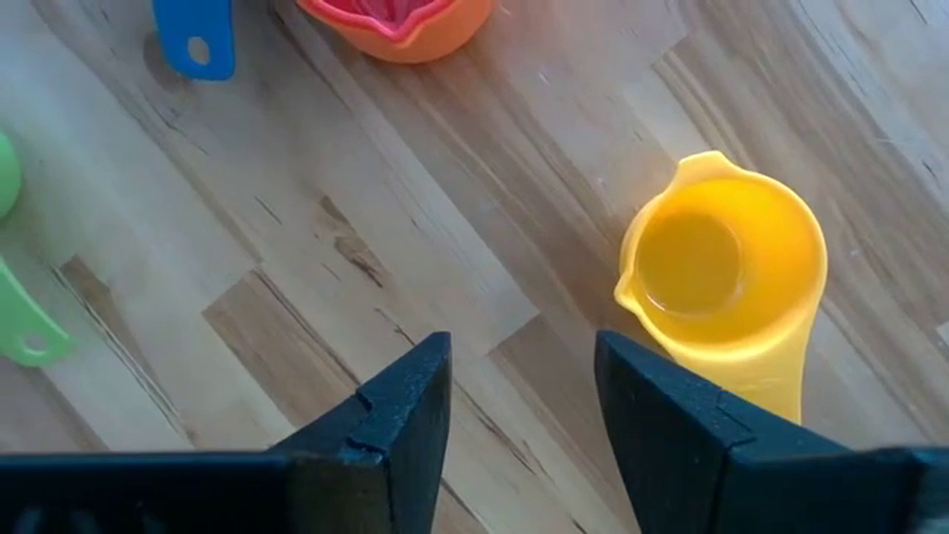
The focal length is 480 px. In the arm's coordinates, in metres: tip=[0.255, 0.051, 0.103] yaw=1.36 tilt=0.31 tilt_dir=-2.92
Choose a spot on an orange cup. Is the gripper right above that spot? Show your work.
Orange cup: at (412, 39)
Spot straight below the gripper: (538, 288)
Error right in the picture ≈ -0.043 m
Error up in the picture ≈ 0.094 m
Picture right, in the arm's axes = (cos(yaw), sin(yaw)) = (cos(1.36), sin(1.36)) = (0.209, 0.978)
Picture up, in the arm's axes = (-sin(yaw), cos(yaw)) = (-0.978, 0.209)
Move = error right · picture right + error up · picture up = -0.043 · (0.209, 0.978) + 0.094 · (-0.978, 0.209) = (-0.101, -0.022) m
Goal = tip + move = (0.255, 0.051) + (-0.101, -0.022) = (0.154, 0.029) m
Length of the move = √((-0.101)² + (-0.022)²) = 0.103 m
Lined up (within 0.02 m)? 0.103 ≥ 0.02, so no
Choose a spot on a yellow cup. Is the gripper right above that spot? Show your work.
Yellow cup: at (722, 261)
Spot straight below the gripper: (538, 288)
Error right in the picture ≈ 0.081 m
Error up in the picture ≈ 0.013 m
Picture right, in the arm's axes = (cos(yaw), sin(yaw)) = (cos(1.36), sin(1.36)) = (0.209, 0.978)
Picture up, in the arm's axes = (-sin(yaw), cos(yaw)) = (-0.978, 0.209)
Move = error right · picture right + error up · picture up = 0.081 · (0.209, 0.978) + 0.013 · (-0.978, 0.209) = (0.004, 0.082) m
Goal = tip + move = (0.255, 0.051) + (0.004, 0.082) = (0.259, 0.133) m
Length of the move = √(0.004² + 0.082²) = 0.082 m
Lined up (within 0.02 m)? 0.082 ≥ 0.02, so no
